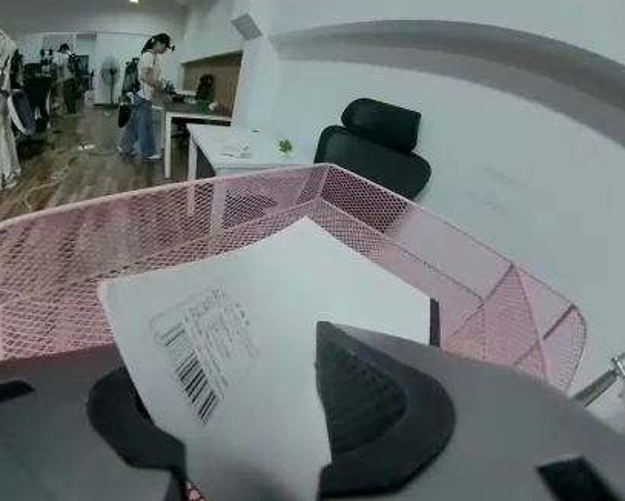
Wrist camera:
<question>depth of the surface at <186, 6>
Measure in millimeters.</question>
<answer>3135 millimeters</answer>
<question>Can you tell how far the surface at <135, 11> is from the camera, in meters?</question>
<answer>2.609 meters</answer>
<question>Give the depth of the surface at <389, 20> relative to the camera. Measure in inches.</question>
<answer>25.4 inches</answer>
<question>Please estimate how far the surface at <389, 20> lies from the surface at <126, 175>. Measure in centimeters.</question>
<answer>266.7 centimeters</answer>
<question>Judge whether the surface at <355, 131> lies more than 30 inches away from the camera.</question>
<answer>Yes</answer>
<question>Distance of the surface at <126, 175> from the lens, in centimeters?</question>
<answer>190.8 centimeters</answer>
